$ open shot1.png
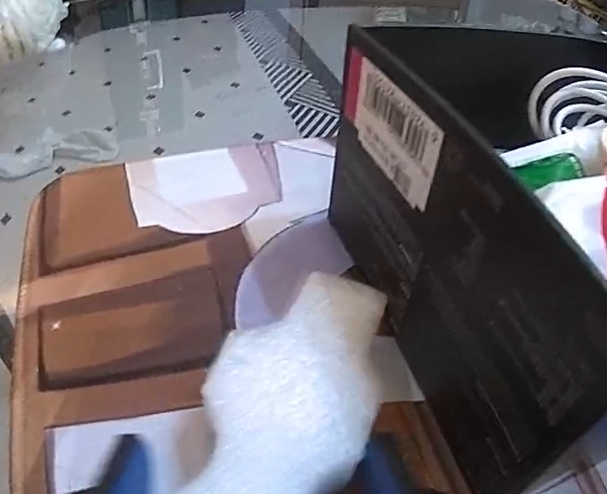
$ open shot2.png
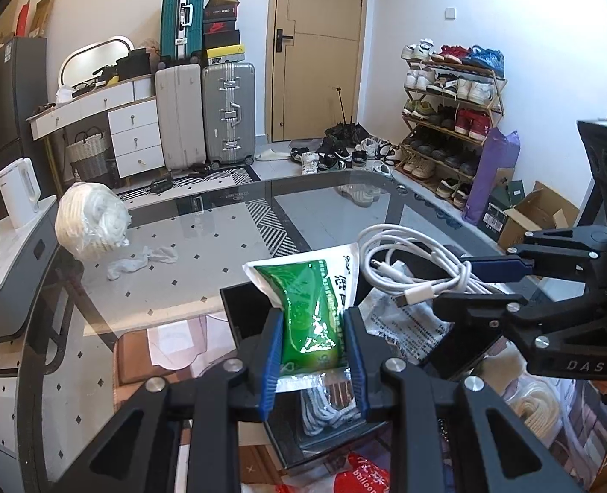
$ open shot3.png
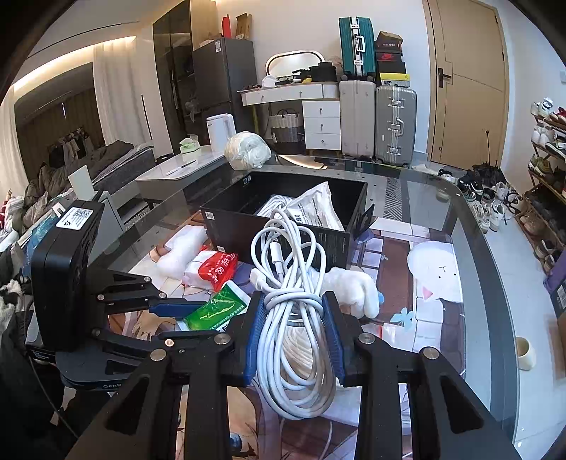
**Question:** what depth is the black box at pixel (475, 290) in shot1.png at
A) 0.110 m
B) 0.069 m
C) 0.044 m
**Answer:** A

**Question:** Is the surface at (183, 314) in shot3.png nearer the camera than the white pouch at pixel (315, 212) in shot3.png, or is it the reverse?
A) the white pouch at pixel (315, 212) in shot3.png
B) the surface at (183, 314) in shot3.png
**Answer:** B

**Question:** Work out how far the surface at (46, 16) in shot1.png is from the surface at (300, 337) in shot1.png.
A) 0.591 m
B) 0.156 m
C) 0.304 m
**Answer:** C

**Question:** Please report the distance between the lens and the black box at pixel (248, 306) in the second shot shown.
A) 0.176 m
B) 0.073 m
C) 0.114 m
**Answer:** A

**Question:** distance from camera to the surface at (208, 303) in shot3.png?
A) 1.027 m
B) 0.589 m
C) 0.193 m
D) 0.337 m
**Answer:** C

